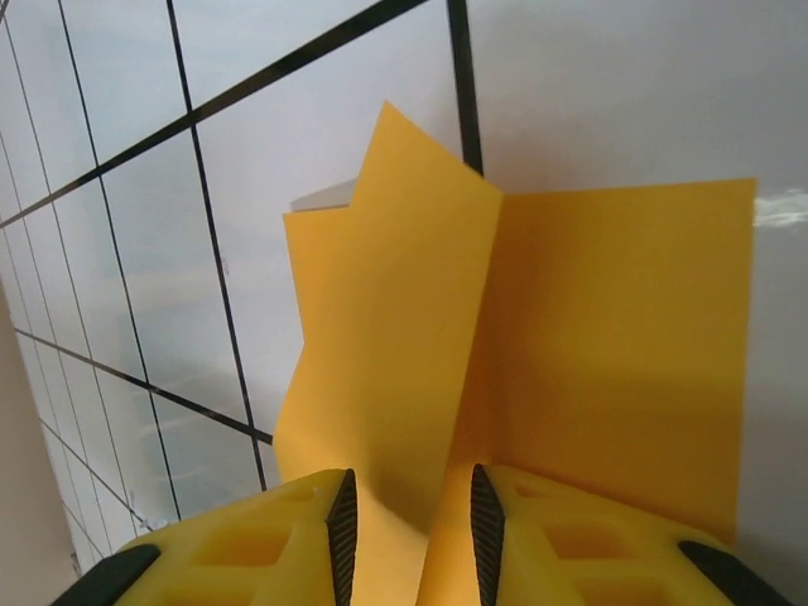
**Next target the paper at x=379, y=328: what gripper-frame move gets the fingertips there in millimetres? Roughly is fine.**
7 mm left; 27 mm up; 14 mm forward

